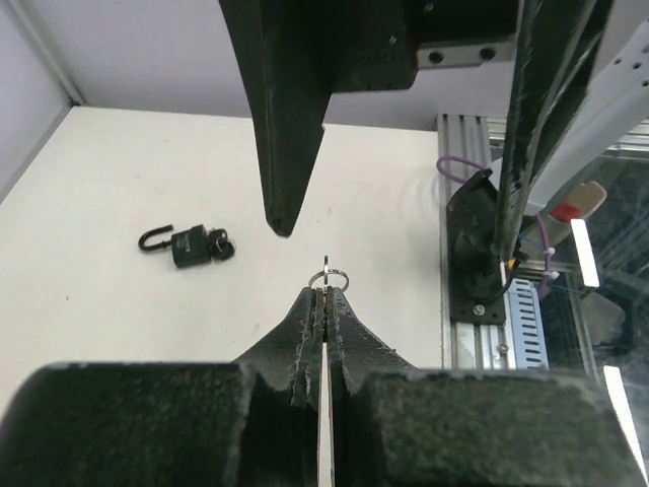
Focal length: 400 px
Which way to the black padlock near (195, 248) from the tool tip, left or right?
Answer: Left, judging by the image.
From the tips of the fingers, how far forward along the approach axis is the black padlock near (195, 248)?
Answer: 26.9 cm from the fingertips.
